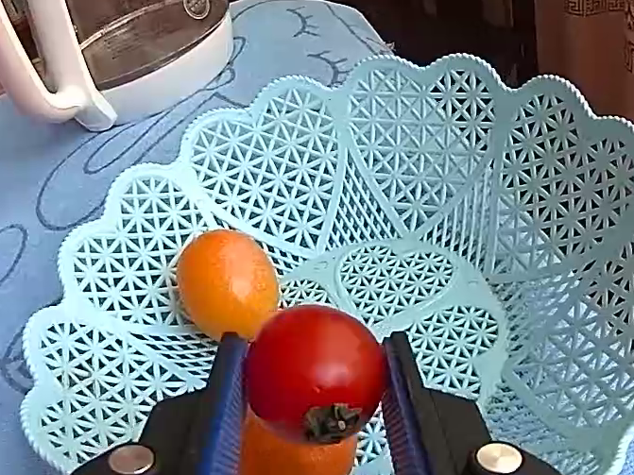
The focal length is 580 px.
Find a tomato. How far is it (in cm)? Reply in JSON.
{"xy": [313, 372], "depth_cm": 10.6}
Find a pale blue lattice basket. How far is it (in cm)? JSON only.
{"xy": [454, 206], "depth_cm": 23.3}
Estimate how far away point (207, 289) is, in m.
0.20
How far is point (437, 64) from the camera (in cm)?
23.3
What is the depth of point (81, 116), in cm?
39.2
